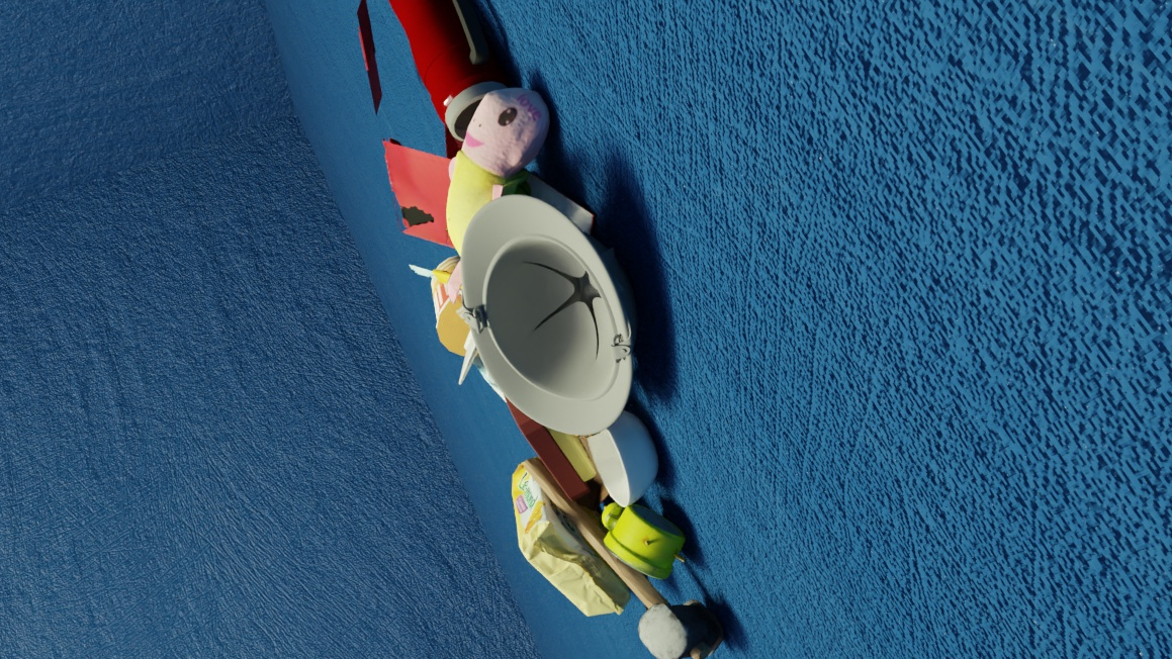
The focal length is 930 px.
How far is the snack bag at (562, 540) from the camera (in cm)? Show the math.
Opposite edges: (511, 476), (623, 611)
Actual size: about 23.2 cm
Apparent size = sqrt((623 - 511)^2 + (611 - 476)^2) = 175 px
Depth = focal length * actual size / apparent size = 930 * 23.2 / 175 = 123.3 cm
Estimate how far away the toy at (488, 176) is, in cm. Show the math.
Opposite edges: (534, 90), (456, 251)
Actual size: about 18.5 cm
Apparent size = sqrt((534 - 456)^2 + (251 - 90)^2) = 179 px
Depth = focal length * actual size / apparent size = 930 * 18.5 / 179 = 96.1 cm
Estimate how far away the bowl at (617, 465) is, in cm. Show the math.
Opposite edges: (609, 426), (642, 496)
Actual size: about 8.7 cm
Apparent size = sqrt((642 - 609)^2 + (496 - 426)^2) = 77 px
Depth = focal length * actual size / apparent size = 930 * 8.7 / 77 = 105.1 cm
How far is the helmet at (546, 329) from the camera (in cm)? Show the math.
Opposite edges: (523, 195), (569, 434)
Actual size: about 23.9 cm
Apparent size = sqrt((569 - 523)^2 + (434 - 195)^2) = 243 px
Depth = focal length * actual size / apparent size = 930 * 23.9 / 243 = 91.5 cm
